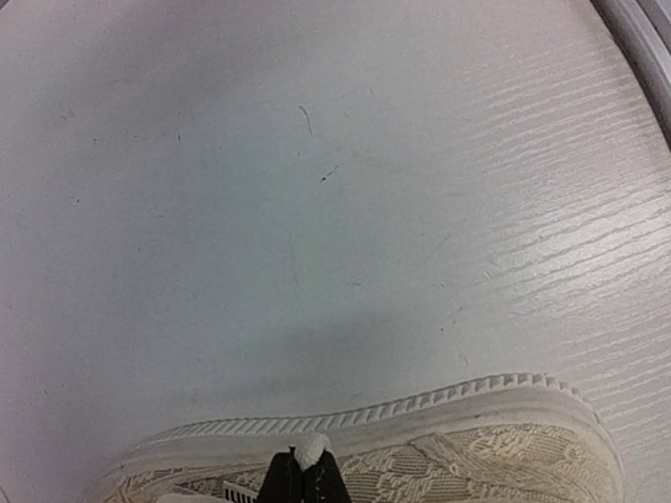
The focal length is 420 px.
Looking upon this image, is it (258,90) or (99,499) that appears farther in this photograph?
(258,90)

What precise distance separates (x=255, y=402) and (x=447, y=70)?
0.17m

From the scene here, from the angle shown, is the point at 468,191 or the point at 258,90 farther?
the point at 258,90

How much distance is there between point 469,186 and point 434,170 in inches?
0.61

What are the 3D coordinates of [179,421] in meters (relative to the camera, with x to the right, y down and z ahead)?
(-0.077, 0.085, 0.189)

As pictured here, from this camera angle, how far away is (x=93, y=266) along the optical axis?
0.22 meters

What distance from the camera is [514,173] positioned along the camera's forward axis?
0.15 m

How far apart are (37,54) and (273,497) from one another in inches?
16.42

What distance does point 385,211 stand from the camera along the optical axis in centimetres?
16.9

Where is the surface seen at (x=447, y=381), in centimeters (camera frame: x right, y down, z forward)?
(4.3, 5.0, 15.3)

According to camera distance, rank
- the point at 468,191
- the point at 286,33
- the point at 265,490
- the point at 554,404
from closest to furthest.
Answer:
the point at 265,490, the point at 554,404, the point at 468,191, the point at 286,33

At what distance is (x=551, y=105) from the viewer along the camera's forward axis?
15.2 centimetres

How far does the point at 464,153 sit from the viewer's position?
162 millimetres

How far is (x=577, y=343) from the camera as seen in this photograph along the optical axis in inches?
5.44

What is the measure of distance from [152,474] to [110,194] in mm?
162

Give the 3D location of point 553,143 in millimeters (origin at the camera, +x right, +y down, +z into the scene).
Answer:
(88, -43, 150)

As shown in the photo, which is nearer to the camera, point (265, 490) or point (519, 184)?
point (265, 490)

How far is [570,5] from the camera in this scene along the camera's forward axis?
0.499 feet

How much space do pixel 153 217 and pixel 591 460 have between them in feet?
0.72

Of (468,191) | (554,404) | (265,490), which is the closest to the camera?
(265,490)

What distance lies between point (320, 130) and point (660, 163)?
0.15m

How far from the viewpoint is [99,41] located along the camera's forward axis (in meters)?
0.26

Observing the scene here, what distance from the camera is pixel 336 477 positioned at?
0.08 m
